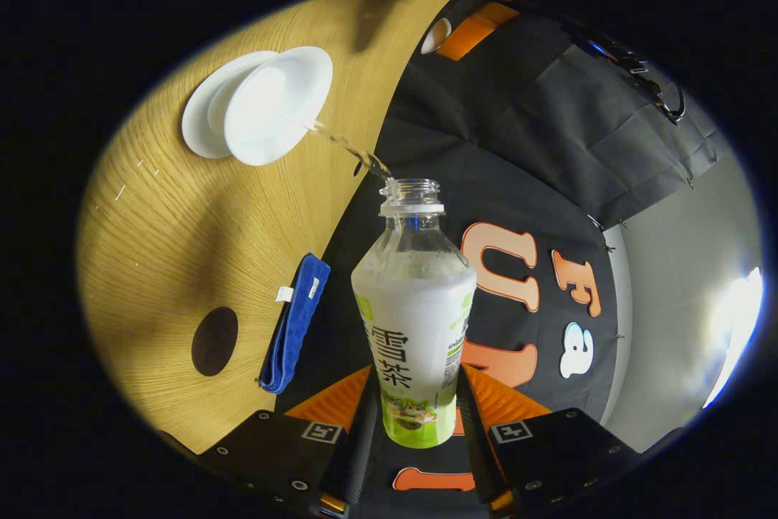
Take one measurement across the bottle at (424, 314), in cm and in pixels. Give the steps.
True size ≈ 4.5 cm
Edge pixels: (357, 304), (467, 321)
Size in the image = √((467 - 357)² + (321 - 304)²) = 111 px
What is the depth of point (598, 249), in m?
0.925
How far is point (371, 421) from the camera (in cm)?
8.7
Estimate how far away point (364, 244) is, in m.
0.587
